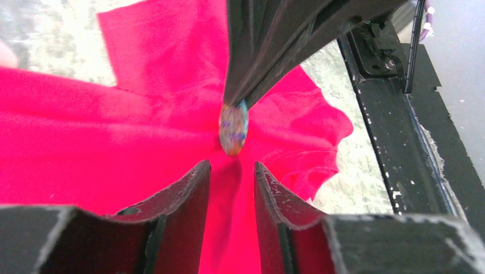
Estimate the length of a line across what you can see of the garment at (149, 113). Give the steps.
Real size ~ 28.3 cm
Endpoints: (24, 70), (329, 177)
Apparent size = sqrt((329 - 24)**2 + (177 - 70)**2) = 323 px
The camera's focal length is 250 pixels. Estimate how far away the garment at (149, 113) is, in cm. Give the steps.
Distance = focal length * real size / apparent size = 250 * 28.3 / 323 = 21.9 cm
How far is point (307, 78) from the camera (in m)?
0.276
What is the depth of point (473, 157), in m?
0.283
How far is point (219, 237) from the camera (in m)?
0.194
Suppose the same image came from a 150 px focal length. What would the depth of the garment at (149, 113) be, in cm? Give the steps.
Distance = focal length * real size / apparent size = 150 * 28.3 / 323 = 13.1 cm
